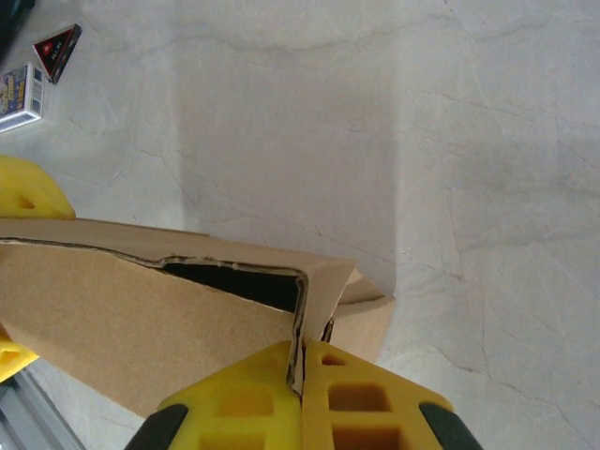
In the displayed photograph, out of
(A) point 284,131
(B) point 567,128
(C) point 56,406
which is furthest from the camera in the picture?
(C) point 56,406

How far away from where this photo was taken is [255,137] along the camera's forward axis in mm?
299

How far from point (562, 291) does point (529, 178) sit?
0.227 ft

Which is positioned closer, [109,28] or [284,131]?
[284,131]

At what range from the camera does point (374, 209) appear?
0.26m

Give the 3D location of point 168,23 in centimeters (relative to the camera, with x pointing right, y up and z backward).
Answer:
(-12.5, 19.9, -35.8)

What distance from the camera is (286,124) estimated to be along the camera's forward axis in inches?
11.48

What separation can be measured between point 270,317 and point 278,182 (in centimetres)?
19.2

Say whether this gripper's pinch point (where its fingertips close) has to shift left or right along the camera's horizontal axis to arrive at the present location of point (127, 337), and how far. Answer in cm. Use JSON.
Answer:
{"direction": "left", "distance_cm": 5.8}

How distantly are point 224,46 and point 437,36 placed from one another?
7.09 inches

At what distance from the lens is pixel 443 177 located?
0.24 m

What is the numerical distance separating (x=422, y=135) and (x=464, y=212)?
6.0cm

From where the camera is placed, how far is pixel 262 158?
0.963ft

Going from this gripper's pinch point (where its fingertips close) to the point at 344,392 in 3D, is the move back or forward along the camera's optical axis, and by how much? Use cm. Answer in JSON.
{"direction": "back", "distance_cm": 2.1}

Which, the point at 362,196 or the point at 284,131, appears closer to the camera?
the point at 362,196

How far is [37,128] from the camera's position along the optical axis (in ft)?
1.31

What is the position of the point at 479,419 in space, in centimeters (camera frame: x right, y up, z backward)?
(10.7, -11.2, -21.2)

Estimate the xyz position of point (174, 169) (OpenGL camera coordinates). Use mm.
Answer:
(-106, 50, -322)

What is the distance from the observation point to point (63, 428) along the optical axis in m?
0.31

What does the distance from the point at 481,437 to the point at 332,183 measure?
0.18 m

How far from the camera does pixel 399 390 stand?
6.7 centimetres

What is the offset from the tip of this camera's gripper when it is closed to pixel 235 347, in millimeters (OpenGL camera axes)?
(-19, 0, -14)

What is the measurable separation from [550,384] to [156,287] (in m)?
0.22

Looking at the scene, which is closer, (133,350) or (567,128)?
(133,350)

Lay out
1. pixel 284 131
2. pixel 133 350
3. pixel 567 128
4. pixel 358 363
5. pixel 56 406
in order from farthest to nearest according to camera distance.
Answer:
pixel 56 406 → pixel 284 131 → pixel 567 128 → pixel 133 350 → pixel 358 363

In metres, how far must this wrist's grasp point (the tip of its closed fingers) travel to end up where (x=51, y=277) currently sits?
0.10

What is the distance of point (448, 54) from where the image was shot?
0.26 metres
